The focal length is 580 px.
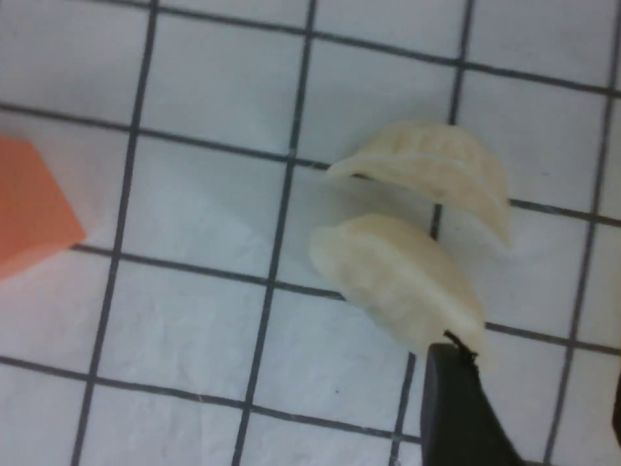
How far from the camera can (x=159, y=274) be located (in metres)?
0.185

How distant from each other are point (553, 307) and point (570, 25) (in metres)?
0.092

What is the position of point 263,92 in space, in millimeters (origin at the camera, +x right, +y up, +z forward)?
(-15, 45, 187)

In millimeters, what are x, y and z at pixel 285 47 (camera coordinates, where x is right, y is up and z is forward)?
(-8, 59, 188)

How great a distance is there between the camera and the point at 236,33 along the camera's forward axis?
7.37 inches

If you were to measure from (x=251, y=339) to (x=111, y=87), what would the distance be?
9.1 centimetres

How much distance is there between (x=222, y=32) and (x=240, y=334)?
0.316 ft

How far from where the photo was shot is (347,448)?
187mm

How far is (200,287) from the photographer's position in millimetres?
186

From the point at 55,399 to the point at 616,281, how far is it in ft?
0.603

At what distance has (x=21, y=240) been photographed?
0.149 m

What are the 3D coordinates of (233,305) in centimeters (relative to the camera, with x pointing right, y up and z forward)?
(-2.5, -2.3, 18.6)

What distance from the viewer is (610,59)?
0.192m

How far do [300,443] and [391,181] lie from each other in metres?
0.088

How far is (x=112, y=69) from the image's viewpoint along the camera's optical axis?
18.6cm

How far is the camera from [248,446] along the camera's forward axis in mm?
186

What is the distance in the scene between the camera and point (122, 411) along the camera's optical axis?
184mm

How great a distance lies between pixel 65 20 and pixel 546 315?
180mm
